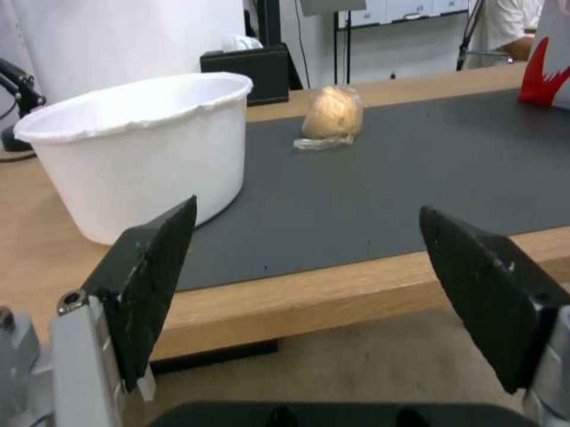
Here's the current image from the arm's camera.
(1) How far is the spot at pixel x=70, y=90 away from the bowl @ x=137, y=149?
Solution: 69.4 cm
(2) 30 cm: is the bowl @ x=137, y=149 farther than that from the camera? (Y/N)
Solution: N
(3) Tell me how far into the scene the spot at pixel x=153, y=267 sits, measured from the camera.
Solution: 9.5 cm
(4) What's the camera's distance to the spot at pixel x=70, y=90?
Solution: 73.8 cm
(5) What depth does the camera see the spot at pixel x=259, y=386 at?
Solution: 103.1 cm
